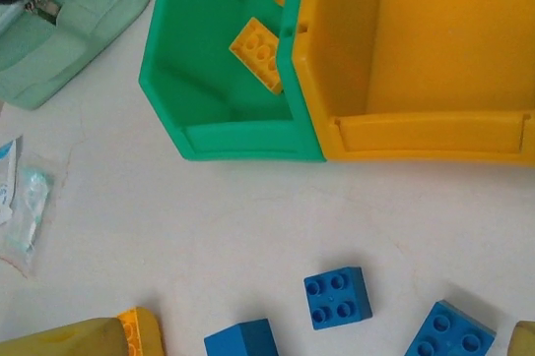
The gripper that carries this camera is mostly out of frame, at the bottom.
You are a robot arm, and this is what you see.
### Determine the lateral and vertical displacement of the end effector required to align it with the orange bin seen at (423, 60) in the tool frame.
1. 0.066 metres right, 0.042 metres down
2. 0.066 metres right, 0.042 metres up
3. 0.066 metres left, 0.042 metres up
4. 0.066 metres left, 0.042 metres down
2

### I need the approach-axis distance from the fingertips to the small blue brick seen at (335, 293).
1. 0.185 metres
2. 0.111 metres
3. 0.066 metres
2

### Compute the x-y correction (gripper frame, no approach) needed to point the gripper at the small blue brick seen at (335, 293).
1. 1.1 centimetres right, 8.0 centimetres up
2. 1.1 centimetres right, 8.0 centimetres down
2

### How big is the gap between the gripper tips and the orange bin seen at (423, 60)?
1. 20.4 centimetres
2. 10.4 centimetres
1

